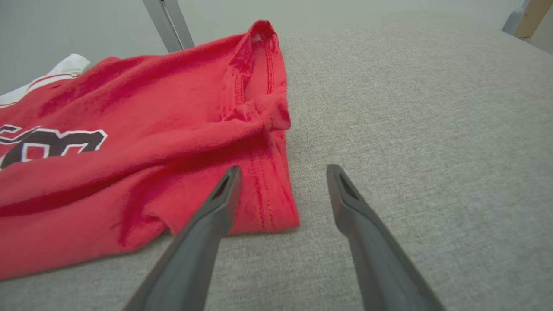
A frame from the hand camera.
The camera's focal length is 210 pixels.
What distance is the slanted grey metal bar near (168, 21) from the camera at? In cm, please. 52.0 cm
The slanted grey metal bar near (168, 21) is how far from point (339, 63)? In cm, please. 51.4 cm
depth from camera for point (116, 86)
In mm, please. 193 mm
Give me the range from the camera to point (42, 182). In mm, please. 115 mm
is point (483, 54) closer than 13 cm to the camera no
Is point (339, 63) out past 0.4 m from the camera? no
